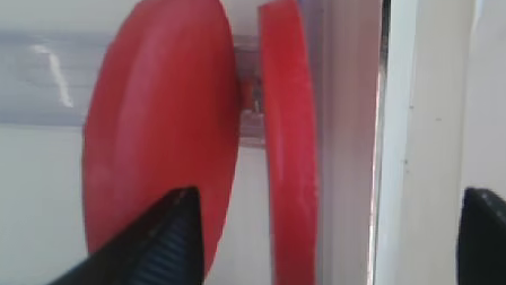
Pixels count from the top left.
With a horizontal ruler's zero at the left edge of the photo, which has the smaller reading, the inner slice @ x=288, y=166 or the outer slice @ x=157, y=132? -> the outer slice
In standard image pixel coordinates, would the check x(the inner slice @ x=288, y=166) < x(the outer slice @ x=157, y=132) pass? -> no
